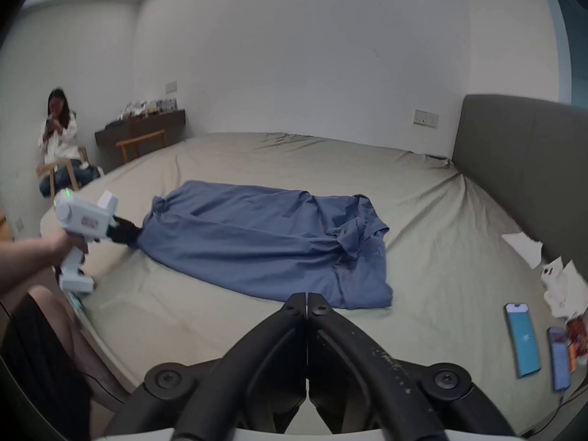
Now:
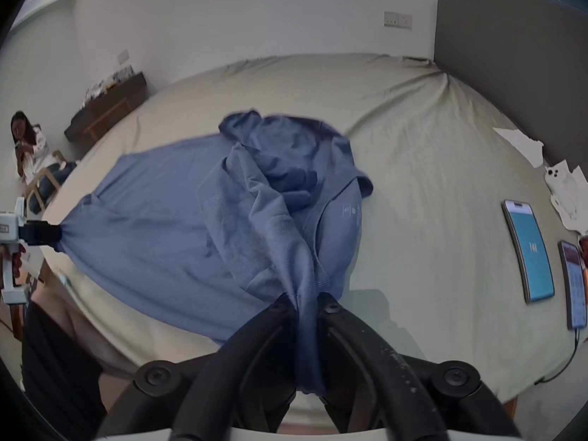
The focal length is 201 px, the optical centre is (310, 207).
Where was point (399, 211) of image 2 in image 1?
[432, 314]
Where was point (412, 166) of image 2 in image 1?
[440, 276]
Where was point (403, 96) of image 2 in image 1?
[431, 204]
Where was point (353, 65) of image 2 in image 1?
[384, 162]
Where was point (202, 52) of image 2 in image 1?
[245, 112]
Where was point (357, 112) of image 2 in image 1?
[396, 220]
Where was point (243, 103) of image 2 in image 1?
[291, 185]
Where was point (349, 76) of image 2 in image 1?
[383, 177]
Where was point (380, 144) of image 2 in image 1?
[416, 255]
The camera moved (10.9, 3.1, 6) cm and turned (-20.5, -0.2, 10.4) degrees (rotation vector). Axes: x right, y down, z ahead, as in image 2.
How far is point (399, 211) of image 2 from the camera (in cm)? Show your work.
Match in image 1: (432, 314)
Lens distortion: too large to triangulate
Depth ≈ 24.0 cm
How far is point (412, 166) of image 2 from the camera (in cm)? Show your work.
Match in image 1: (440, 276)
Lens distortion: too large to triangulate
Depth ≈ 29.0 cm
